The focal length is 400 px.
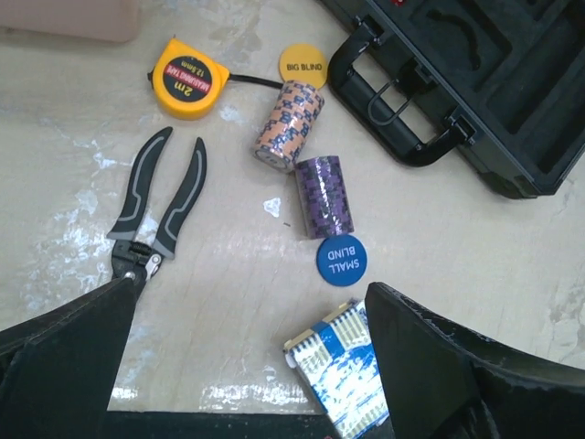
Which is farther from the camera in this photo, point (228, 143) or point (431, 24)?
point (431, 24)

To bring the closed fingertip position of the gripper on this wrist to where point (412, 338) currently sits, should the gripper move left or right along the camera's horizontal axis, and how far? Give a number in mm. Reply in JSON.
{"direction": "right", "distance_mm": 47}

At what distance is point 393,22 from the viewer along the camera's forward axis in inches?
13.68

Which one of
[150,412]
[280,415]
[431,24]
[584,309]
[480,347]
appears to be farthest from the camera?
[584,309]

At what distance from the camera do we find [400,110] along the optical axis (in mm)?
370

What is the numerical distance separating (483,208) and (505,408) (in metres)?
0.395

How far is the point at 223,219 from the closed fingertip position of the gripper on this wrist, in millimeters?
202

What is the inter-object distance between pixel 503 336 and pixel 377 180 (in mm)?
209

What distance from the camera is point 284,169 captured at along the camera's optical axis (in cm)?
34.7

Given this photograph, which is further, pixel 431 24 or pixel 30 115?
pixel 431 24

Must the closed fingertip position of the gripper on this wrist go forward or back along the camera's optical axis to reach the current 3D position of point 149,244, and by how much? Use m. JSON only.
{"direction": "forward", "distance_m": 0.174}

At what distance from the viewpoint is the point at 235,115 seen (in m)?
0.354

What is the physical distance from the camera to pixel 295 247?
1.179 ft

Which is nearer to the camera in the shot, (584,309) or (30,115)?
(30,115)

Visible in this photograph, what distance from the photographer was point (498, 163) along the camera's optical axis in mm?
385

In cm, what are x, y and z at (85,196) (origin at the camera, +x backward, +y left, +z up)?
(-31.2, 16.9, 1.9)

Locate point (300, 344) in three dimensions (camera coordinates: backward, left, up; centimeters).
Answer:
(-31.4, -0.6, -9.9)

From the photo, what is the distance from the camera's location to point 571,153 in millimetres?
399

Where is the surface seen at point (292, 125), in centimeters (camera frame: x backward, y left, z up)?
(-32.6, 0.0, 7.7)

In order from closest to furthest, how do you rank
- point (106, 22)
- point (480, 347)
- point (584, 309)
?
point (480, 347) < point (106, 22) < point (584, 309)

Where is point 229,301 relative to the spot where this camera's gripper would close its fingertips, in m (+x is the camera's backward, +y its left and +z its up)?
(-0.191, 0.038, -0.046)

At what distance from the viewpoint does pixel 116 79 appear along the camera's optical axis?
1.071 ft

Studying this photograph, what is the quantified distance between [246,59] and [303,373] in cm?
27.8

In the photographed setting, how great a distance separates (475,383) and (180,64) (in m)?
0.322

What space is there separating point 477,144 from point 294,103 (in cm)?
18.3

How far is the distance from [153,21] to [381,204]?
0.267 meters

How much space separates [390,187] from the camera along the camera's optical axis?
1.289 feet
